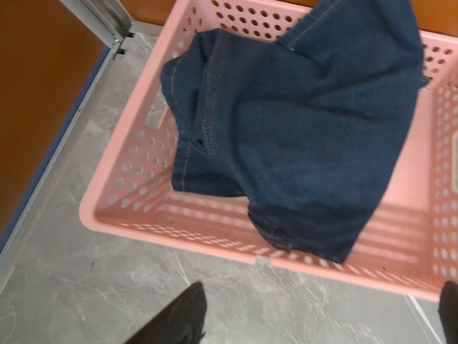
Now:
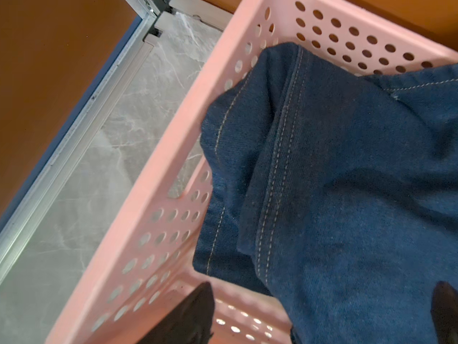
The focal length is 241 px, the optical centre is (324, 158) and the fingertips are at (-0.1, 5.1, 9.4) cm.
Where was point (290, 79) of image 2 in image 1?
[215, 43]
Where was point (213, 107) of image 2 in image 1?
[166, 65]
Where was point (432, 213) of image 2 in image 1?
[321, 106]
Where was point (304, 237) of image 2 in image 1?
[235, 128]
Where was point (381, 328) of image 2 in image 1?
[304, 187]
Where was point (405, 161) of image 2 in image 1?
[303, 85]
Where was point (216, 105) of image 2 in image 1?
[167, 64]
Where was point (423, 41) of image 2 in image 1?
[291, 5]
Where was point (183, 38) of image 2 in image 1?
[143, 49]
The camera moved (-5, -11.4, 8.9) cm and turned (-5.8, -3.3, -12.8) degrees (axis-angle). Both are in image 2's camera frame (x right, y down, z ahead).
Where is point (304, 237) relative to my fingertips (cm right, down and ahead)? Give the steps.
In image 1: (235, 128)
Lens distortion: small
Without the rotation = (235, 128) rotated by (5.8, 3.3, 12.8) degrees = (260, 86)
Shift in y = 86 - 237 = -151 px
Pixels from centre = 86 - 158 = -72 px
Depth = (focal length * move down - pixels from centre * move ahead) / shift = (241 * (-11.4) - (-72) * 8.9) / (-151) = (-2747.4 - (-640.8)) / (-151) = -2106.6 / (-151) = 14.0 cm
Right of the camera ~ -1.2 cm
Down from the camera ~ 4.3 cm
From the fingertips = (right, down, depth) - fingertips = (-1.2, 4.3, 14.0) - (-0.1, 5.1, 9.4) = (-1.1, -0.8, 4.6) cm
Between the fingers? no
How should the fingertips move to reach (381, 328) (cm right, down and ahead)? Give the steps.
In image 1: (304, 187)
Lens distortion: small
Without the rotation = (304, 187) rotated by (5.8, 3.3, 12.8) degrees = (315, 159)
Shift in y = 159 - 328 = -169 px
Pixels from centre = 159 - 158 = 1 px
Depth = (focal length * move down - pixels from centre * move ahead) / shift = (241 * (-11.4) - 1 * 8.9) / (-169) = (-2747.4 - 8.9) / (-169) = -2756.3 / (-169) = 16.3 cm
Right of the camera ~ 3.9 cm
Down from the camera ~ 10.7 cm
From the fingertips = (right, down, depth) - fingertips = (3.9, 10.7, 16.3) - (-0.1, 5.1, 9.4) = (4.0, 5.6, 6.9) cm
Between the fingers? no
